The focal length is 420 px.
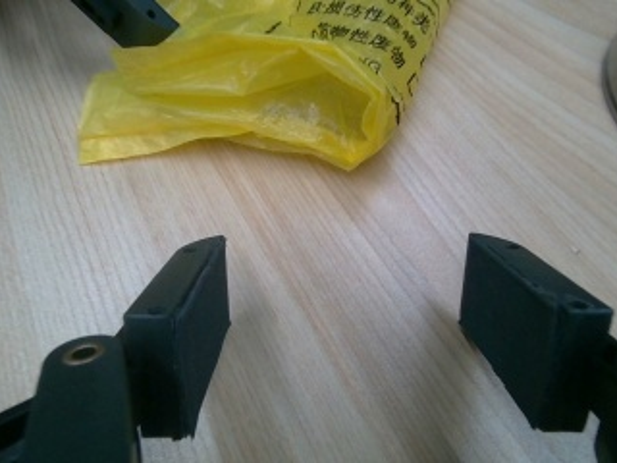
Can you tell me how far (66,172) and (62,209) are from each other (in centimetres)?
1.5

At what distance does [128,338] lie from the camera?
6.2 cm

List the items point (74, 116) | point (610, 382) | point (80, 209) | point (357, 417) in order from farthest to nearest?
point (74, 116) > point (80, 209) > point (357, 417) > point (610, 382)

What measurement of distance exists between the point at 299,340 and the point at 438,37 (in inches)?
5.47

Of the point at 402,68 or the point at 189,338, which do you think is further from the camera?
the point at 402,68

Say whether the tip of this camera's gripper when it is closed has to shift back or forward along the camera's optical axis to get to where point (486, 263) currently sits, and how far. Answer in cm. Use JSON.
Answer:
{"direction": "back", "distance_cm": 3.3}

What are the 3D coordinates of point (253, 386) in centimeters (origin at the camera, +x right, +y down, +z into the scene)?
(-1.3, 3.7, 10.0)

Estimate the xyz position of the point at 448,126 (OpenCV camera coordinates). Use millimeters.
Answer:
(49, -37, 145)

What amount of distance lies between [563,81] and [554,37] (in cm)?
2.9

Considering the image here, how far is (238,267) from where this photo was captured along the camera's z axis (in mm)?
116

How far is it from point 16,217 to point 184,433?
98mm

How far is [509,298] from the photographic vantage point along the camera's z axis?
0.07 metres

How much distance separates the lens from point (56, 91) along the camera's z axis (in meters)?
0.15

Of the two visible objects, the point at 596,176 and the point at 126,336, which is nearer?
the point at 126,336

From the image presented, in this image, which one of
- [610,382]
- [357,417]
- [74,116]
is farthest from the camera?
[74,116]

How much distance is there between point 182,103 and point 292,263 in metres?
0.06

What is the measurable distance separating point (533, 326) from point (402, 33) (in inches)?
4.20

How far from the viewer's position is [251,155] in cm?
13.8

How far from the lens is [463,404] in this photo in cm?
9.7

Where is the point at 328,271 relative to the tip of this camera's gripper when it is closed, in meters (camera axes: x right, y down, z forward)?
(-0.004, 0.004, 0.003)

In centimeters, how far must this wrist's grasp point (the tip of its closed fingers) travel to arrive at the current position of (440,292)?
2.8

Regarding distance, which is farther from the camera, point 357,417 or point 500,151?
point 500,151

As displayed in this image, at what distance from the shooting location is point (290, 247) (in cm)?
11.9

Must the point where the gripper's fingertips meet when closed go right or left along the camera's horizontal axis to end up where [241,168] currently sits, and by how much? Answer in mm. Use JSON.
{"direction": "left", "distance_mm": 31}

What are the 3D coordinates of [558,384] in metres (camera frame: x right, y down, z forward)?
(0.038, 0.023, 0.063)

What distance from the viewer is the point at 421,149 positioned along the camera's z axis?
13.9 cm

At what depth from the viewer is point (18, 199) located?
12.9cm
